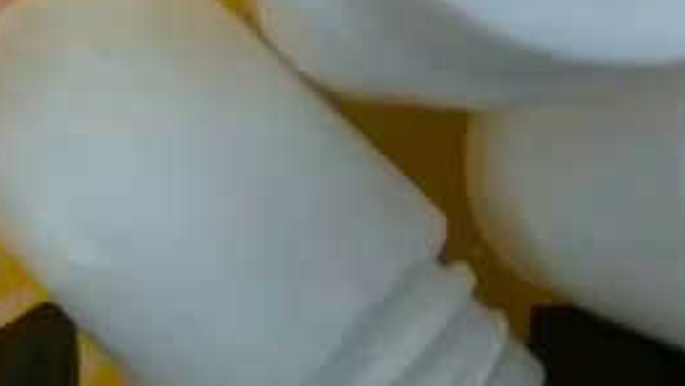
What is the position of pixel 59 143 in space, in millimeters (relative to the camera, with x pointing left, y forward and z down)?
(29, 84, -5)

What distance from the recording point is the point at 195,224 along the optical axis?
0.276 feet

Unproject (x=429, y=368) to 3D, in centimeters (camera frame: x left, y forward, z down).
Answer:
(-0.9, 9.1, 1.8)

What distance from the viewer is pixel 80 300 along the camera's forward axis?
0.286ft

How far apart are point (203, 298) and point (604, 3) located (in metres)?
0.049

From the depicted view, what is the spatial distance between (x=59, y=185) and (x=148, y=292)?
1.4cm

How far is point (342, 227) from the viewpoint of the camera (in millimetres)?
89

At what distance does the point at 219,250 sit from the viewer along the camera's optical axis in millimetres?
85

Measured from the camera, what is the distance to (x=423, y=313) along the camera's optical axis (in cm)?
9.0

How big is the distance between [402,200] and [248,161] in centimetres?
1.8

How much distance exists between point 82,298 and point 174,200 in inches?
0.59

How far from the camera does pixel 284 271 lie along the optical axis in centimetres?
8.6

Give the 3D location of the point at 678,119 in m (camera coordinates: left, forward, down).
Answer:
(-0.026, 0.070, -0.006)

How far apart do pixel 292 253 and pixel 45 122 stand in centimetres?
2.9

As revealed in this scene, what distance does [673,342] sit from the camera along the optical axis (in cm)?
8.8

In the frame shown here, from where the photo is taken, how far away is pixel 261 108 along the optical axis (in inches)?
3.46

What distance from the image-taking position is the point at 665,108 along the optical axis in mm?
71
